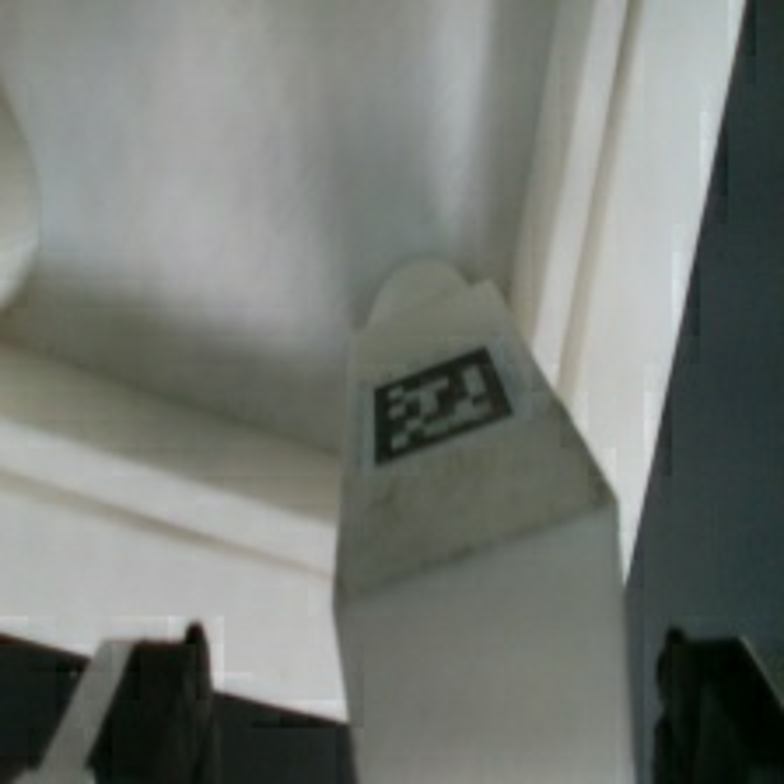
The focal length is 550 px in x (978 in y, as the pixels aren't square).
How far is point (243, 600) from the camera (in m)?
0.123
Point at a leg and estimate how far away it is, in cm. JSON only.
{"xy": [449, 526], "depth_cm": 6.1}
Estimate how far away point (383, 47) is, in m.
0.131
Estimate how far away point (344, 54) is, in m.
0.131
